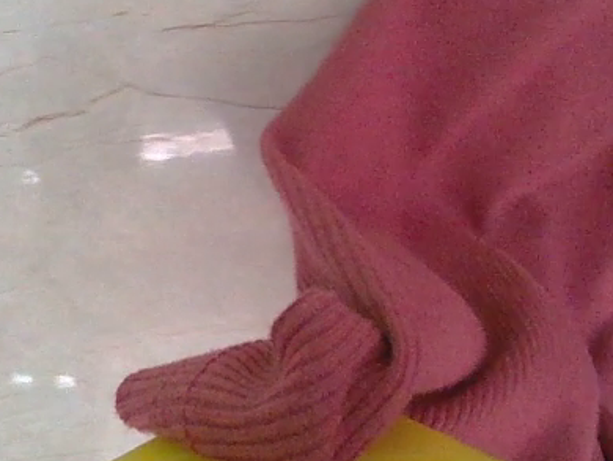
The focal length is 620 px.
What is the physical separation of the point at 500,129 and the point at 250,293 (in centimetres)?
8.9

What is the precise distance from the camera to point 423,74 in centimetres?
15.5

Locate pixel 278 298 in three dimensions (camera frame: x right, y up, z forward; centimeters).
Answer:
(-0.9, -2.1, 19.9)

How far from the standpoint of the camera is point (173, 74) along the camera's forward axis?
14.5cm

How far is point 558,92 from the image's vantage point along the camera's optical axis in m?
0.166

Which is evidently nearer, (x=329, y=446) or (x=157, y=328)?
(x=329, y=446)

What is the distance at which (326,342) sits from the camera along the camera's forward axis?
0.253 ft

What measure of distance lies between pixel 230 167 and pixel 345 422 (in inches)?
3.96

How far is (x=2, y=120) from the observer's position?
0.143m

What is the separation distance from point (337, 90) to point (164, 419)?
0.095 meters

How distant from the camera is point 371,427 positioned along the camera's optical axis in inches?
3.02

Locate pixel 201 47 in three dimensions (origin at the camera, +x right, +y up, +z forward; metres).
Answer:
(-0.025, 0.043, 0.143)

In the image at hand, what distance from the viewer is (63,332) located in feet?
0.621

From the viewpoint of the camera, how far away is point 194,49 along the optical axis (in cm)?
14.3

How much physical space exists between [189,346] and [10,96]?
99 millimetres

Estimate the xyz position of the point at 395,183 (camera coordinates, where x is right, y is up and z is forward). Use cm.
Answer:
(2.4, 1.3, 16.7)

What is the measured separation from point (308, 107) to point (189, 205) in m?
0.045

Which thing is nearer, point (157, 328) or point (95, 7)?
point (95, 7)

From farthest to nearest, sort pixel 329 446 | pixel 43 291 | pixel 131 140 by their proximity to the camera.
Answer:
pixel 43 291 → pixel 131 140 → pixel 329 446

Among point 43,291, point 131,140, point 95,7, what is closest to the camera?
point 95,7

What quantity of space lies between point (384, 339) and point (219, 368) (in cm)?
2.2

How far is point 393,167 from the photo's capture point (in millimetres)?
164
